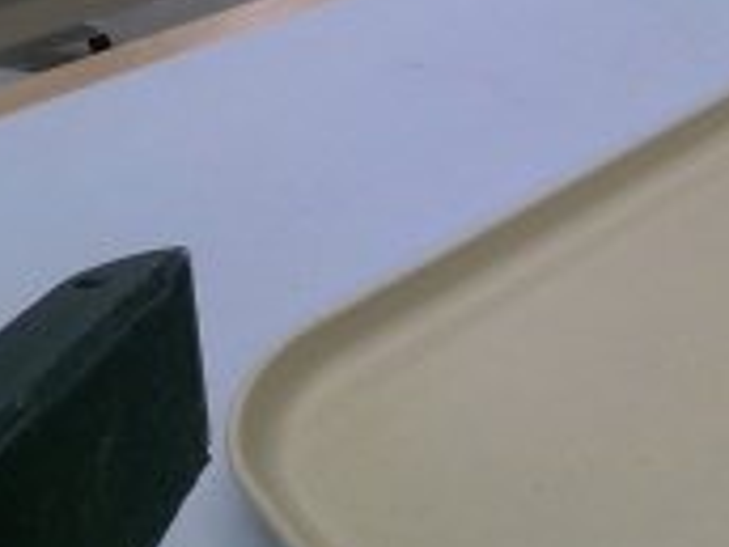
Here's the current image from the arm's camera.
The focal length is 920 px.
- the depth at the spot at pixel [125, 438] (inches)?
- Around 3.3 inches.
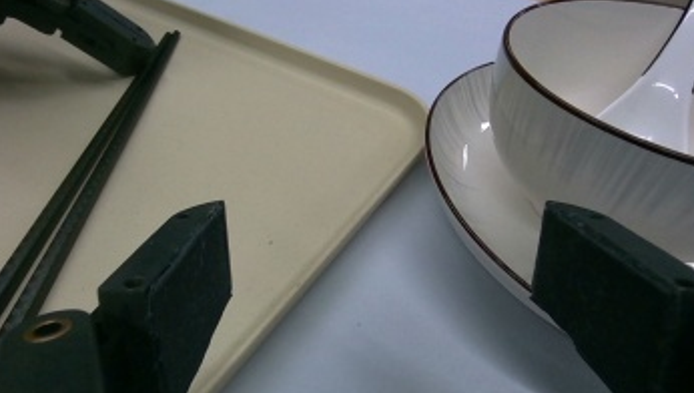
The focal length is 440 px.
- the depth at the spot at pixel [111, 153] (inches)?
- Around 7.7 inches.
